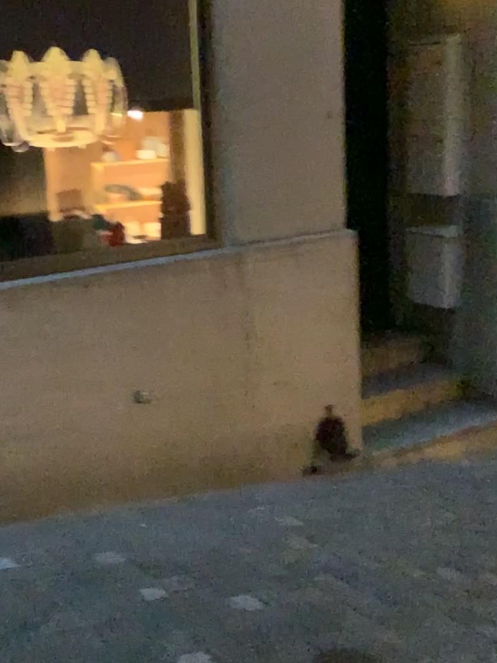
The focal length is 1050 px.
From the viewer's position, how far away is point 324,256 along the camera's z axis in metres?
4.34

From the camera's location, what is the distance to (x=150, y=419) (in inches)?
157

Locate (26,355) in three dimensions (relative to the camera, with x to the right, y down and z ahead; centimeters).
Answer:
(-78, 8, 364)

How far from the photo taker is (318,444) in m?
4.49

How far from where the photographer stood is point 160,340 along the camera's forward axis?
3955 millimetres

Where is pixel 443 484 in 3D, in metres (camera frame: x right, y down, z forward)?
(0.82, 0.65, 4.50)

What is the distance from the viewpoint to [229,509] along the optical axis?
13.3ft

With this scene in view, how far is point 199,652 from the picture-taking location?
2.92 m

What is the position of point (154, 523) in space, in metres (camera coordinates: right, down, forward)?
(-0.34, 0.70, 3.85)

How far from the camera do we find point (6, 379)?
3.61 meters

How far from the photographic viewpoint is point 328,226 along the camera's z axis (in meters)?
4.33

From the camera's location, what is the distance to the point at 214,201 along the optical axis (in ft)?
13.2
